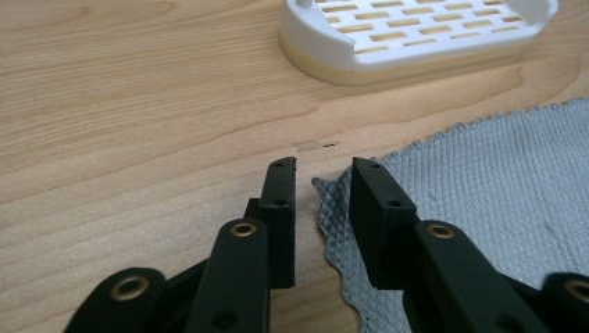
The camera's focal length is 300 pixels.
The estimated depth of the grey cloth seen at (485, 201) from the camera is 12.6 cm.
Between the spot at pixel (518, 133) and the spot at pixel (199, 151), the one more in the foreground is the spot at pixel (199, 151).
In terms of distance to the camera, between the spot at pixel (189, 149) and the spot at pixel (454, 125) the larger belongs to the spot at pixel (454, 125).
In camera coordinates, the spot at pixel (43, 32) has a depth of 14.5 cm.
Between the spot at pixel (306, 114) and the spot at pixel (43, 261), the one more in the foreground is the spot at pixel (43, 261).
